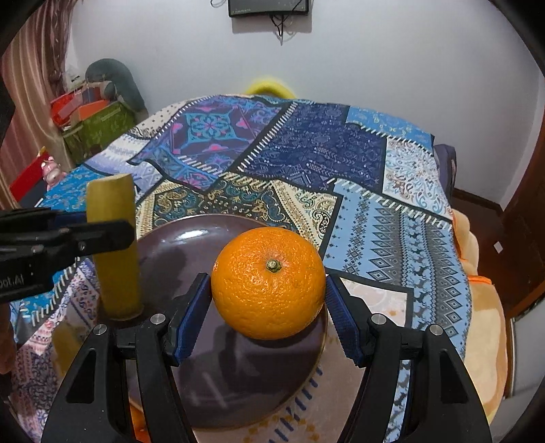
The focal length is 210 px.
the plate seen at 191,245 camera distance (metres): 0.194
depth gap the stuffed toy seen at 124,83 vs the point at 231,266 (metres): 0.795
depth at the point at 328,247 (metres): 0.204
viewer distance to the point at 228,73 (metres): 0.942
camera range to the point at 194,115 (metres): 0.349
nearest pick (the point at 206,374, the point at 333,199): point at 206,374
